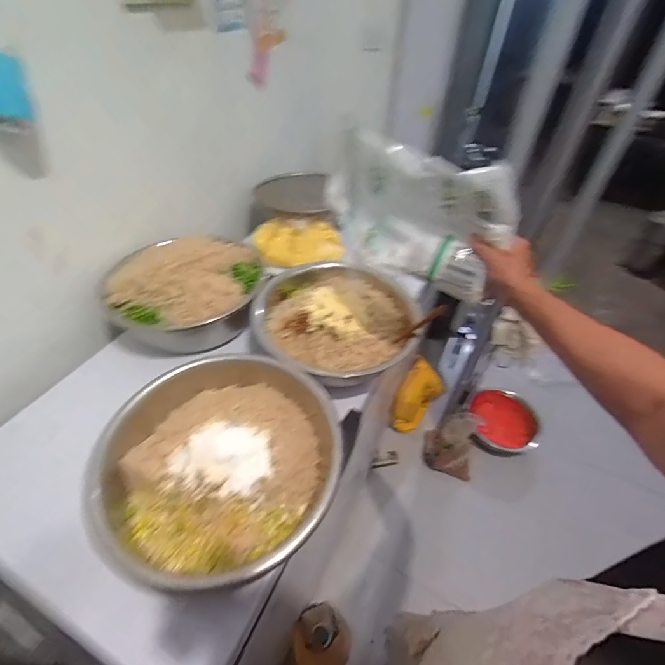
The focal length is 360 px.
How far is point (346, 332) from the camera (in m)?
0.785
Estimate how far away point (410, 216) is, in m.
0.567
